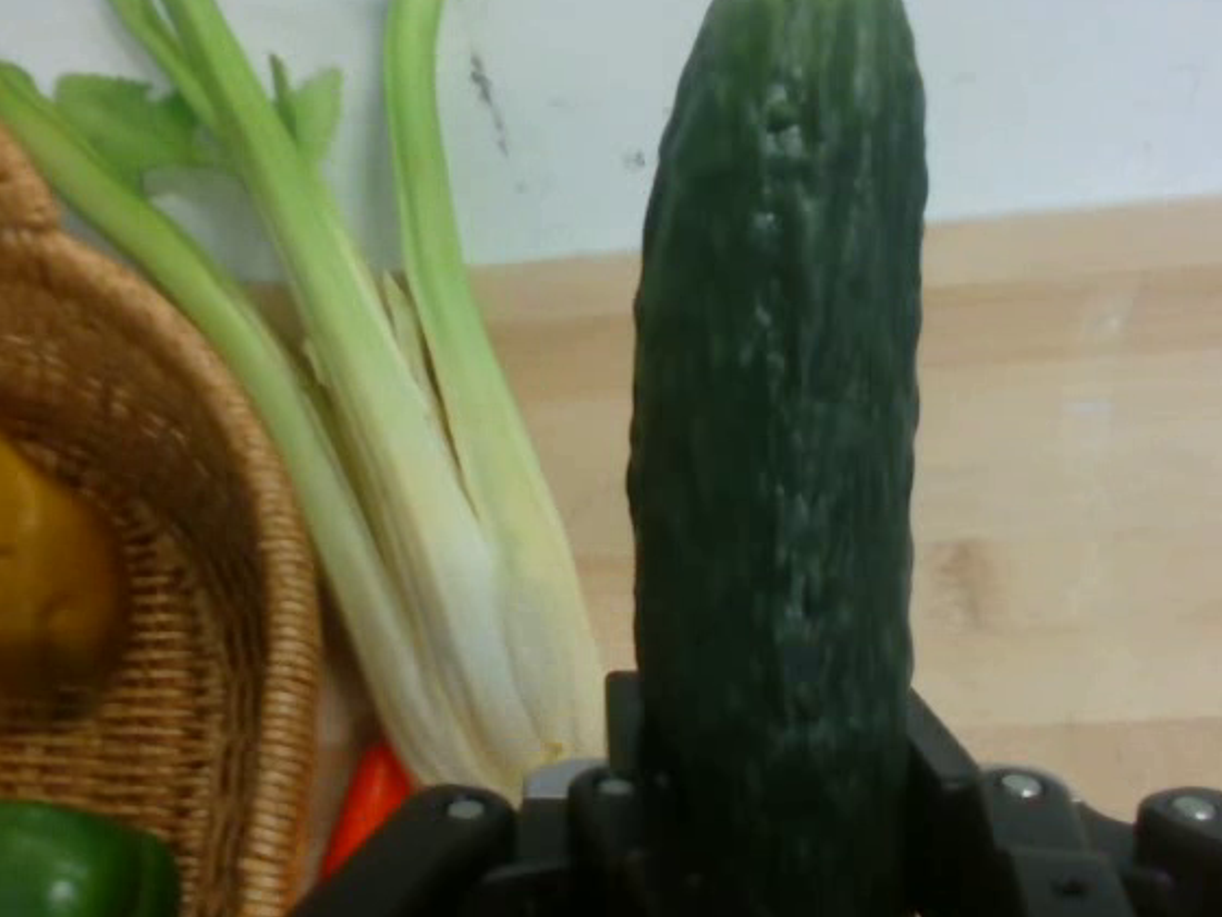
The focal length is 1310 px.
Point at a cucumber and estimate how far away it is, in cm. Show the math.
Pixel: (778, 443)
Opposite edges: (630, 504), (908, 508)
Apparent size = √((908 - 630)² + (508 - 504)²) = 278 px
Real size ≈ 2.9 cm
Depth = focal length × real size / apparent size = 1310 × 2.9 / 278 = 13.7 cm
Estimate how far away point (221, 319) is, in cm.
37.5
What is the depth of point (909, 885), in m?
0.15
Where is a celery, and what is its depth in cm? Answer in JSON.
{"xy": [397, 486], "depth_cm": 33.6}
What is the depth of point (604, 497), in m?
0.36
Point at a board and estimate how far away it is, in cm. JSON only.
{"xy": [1064, 486], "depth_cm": 35.2}
